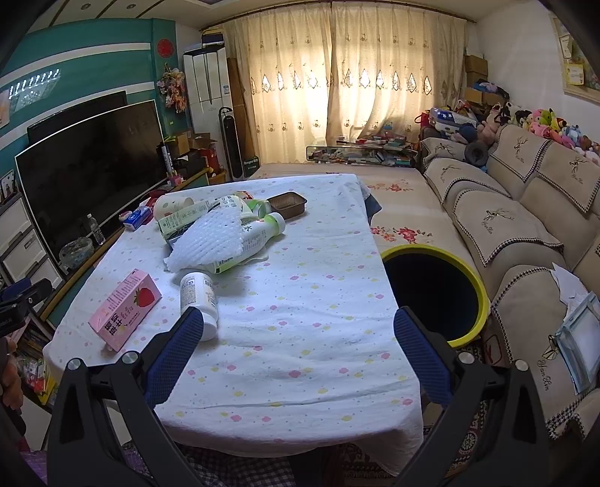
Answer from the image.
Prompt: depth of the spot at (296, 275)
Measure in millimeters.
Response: 328 mm

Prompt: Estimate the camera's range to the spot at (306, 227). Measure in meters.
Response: 0.425 m

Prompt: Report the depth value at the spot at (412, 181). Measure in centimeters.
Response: 191.3 cm

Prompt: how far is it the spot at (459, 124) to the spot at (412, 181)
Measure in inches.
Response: 32.3 in

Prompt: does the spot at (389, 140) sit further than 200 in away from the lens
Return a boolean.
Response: False

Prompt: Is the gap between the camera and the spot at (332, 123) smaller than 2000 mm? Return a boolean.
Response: False

